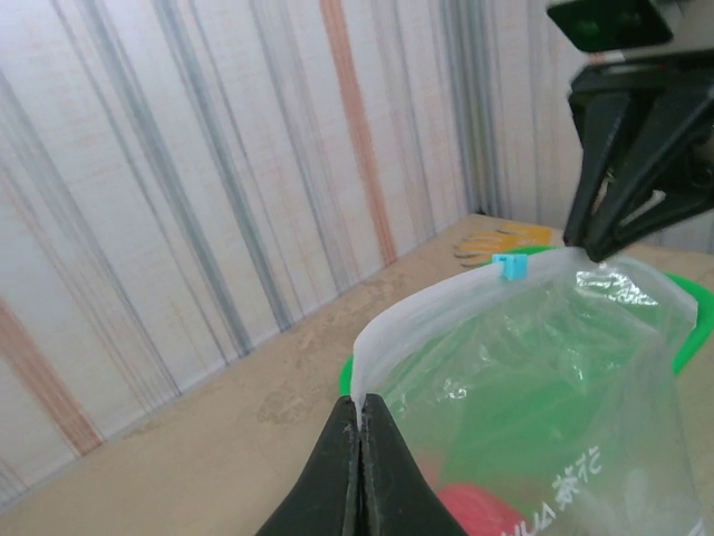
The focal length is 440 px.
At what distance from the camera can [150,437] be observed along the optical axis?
0.612 metres

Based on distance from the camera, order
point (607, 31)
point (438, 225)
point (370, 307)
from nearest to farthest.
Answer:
1. point (607, 31)
2. point (370, 307)
3. point (438, 225)

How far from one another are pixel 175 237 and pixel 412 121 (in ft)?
1.674

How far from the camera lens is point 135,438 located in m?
0.617

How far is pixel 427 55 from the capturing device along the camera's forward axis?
0.862m

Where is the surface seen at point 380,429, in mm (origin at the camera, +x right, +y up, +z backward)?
(5, -29, -76)

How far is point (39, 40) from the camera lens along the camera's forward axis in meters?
0.507

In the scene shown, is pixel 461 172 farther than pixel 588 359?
Yes

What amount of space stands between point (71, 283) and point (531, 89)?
2.791ft

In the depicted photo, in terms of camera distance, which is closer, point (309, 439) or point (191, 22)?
point (309, 439)

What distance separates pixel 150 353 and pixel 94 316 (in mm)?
100

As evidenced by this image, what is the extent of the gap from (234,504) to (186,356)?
28.3 cm

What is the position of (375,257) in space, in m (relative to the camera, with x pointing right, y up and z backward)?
(0.047, 0.016, -0.896)

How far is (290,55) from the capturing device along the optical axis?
2.277 ft

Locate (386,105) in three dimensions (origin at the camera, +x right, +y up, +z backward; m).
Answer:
(0.065, 0.305, -0.830)

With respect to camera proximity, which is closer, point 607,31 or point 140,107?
point 607,31

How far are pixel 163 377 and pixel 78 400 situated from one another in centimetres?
11.6

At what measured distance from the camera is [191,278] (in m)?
0.679

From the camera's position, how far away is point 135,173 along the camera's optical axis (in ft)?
1.967

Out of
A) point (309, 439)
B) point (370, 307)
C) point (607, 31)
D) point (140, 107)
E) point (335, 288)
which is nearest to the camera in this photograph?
point (607, 31)

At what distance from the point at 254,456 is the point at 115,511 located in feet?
0.565

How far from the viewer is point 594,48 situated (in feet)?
0.631

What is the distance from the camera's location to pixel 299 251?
0.785m
